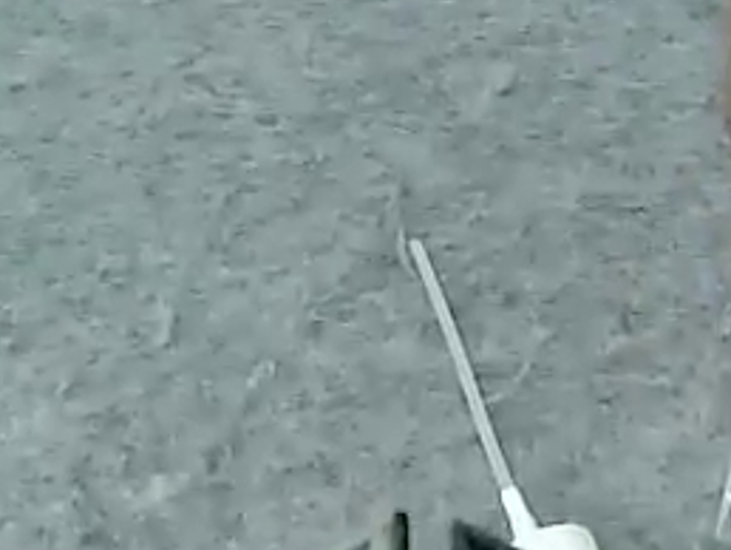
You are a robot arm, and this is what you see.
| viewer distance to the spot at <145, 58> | 441 millimetres |
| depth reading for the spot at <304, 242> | 367 millimetres |
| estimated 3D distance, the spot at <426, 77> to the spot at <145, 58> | 94 millimetres |
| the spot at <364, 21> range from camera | 447 millimetres |
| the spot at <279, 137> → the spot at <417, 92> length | 47 millimetres |
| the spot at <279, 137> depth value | 404 millimetres |
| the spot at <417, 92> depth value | 414 millimetres |
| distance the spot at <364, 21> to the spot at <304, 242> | 112 millimetres |
